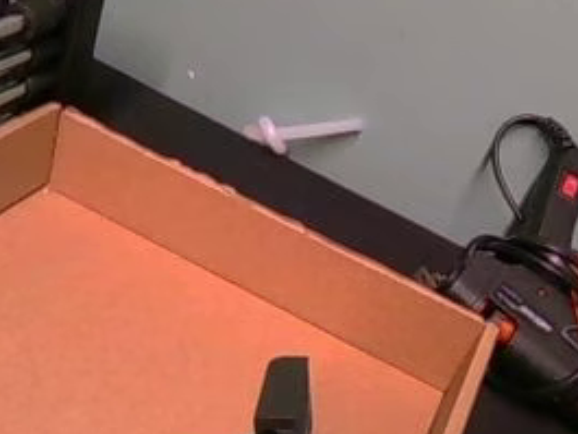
Is distance camera to the surface at (424, 138) smaller than 20 cm? Yes or no? -> no
What distance is the surface at (101, 145) from the camera at (cm)? -> 36.9 cm from the camera.
Point to the brown box, then give the depth in cm. -> (262, 238), 35.4 cm
